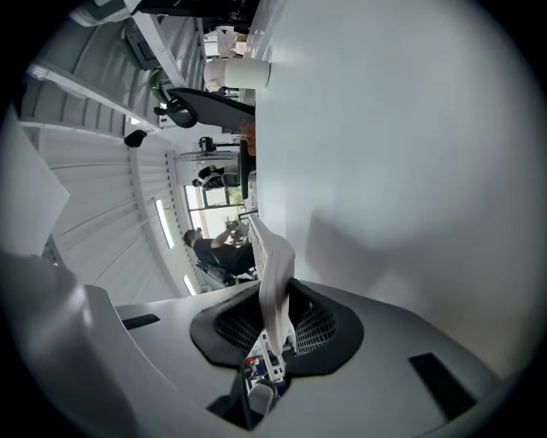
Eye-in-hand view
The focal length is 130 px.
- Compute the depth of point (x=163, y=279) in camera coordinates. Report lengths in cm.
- That's 242.3 cm.
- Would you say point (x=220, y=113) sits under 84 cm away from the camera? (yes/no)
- Yes
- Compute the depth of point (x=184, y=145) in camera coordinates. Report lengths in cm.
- Maybe 316.1 cm.
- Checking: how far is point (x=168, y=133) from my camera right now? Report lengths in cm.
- I'd say 284.2 cm.
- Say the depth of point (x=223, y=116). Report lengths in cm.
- Maybe 56.8 cm.
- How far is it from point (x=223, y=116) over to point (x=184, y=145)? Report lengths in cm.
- 399.7 cm
